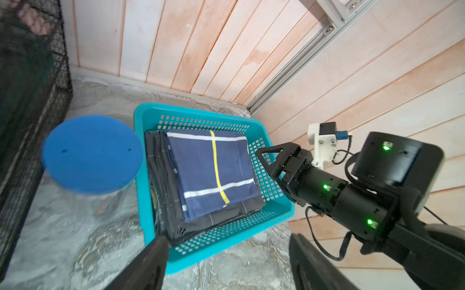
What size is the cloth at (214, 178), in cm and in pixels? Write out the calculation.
Real span ≈ 15.5 cm
Opposite edges: (203, 130), (222, 207)
Span in pixels = √((222 − 203)² + (207 − 130)²) = 79 px
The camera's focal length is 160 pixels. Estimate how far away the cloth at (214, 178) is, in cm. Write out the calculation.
Depth = focal length × real span ÷ span in pixels = 160 × 15.5 ÷ 79 = 31.4 cm
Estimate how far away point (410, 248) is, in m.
0.15
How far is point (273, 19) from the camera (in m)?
0.41
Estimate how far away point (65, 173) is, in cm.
12.5
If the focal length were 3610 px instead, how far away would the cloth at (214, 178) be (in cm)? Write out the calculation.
Depth = focal length × real span ÷ span in pixels = 3610 × 15.5 ÷ 79 = 708.3 cm
